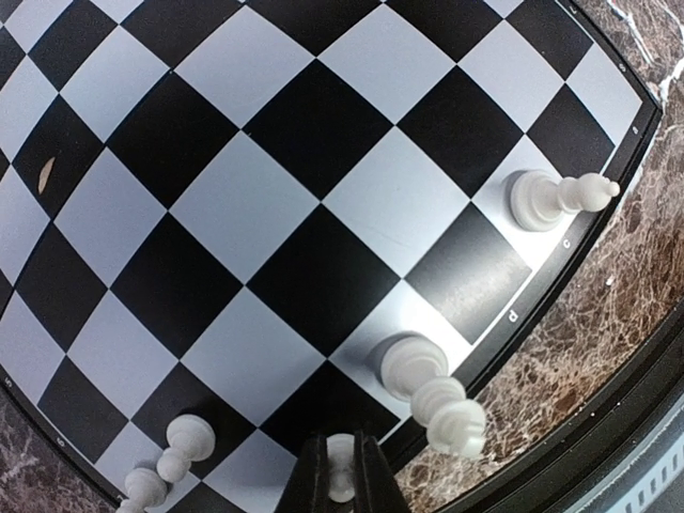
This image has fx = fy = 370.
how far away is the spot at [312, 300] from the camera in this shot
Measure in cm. 10.2 cm
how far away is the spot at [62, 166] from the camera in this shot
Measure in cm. 9.6 cm
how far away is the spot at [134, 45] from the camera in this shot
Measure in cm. 9.5 cm
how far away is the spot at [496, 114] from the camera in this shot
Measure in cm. 10.3 cm
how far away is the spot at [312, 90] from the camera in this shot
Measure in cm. 9.9 cm
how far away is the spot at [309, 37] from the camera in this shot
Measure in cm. 9.8 cm
